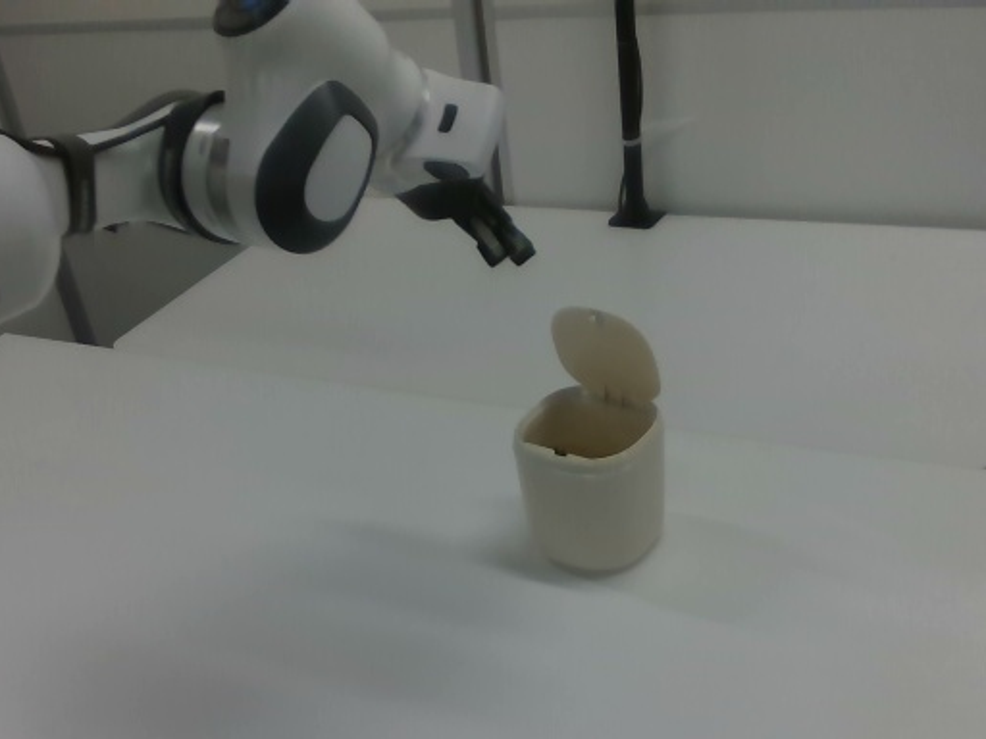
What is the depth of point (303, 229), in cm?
77.0
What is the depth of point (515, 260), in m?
1.015
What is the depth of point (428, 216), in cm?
91.7
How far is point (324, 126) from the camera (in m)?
0.751
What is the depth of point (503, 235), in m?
0.939
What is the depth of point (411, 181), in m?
0.857
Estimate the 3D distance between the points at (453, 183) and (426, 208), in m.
0.031
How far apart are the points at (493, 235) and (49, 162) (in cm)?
34.4
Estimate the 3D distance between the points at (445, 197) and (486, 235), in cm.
5.2
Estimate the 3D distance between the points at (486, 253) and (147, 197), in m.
0.268
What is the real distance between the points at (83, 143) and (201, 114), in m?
0.081
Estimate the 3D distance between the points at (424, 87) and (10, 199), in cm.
33.4
